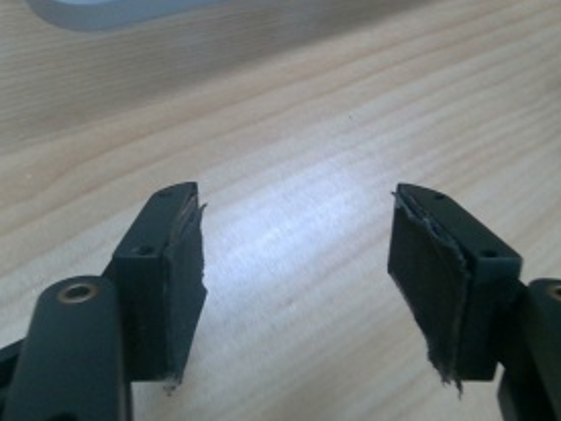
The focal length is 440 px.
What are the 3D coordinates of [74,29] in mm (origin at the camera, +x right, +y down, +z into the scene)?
(-81, -71, 172)

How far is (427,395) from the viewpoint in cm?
13.4

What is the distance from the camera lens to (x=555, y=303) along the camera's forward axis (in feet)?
0.230

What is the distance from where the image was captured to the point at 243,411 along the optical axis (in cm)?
12.0

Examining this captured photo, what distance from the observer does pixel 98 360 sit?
58mm

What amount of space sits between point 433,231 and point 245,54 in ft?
0.428

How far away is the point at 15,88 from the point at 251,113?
0.277 feet

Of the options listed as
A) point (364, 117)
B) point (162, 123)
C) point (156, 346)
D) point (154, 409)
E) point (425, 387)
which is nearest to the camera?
point (156, 346)

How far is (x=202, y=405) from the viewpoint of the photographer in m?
0.118

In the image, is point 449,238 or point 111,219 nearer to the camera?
point 449,238

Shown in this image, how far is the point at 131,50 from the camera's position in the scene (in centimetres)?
17.5

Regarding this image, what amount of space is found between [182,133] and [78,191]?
0.042 metres

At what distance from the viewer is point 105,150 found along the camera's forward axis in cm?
15.0

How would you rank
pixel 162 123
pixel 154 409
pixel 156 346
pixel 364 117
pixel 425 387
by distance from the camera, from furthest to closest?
1. pixel 364 117
2. pixel 162 123
3. pixel 425 387
4. pixel 154 409
5. pixel 156 346

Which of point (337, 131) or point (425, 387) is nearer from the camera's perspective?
point (425, 387)

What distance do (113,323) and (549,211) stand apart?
0.598 ft

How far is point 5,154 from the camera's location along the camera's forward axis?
14.0 cm

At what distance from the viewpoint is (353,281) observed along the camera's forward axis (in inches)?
5.83

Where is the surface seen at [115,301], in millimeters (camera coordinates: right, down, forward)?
(-27, 15, 70)

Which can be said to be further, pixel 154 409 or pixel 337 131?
pixel 337 131

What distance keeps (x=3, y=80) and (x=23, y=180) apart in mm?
43

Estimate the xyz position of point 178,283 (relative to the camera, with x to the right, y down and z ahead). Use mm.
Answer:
(-19, 14, 83)

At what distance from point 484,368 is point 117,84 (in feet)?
0.491
